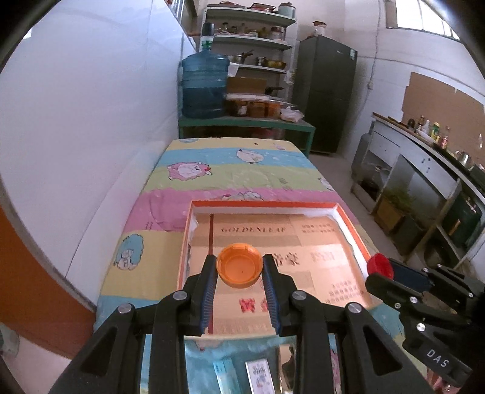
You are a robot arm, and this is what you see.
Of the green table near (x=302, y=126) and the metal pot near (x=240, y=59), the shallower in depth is the green table.
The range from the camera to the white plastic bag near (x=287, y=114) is 38.9 inches.
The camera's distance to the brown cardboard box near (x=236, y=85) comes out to 36.3 inches.
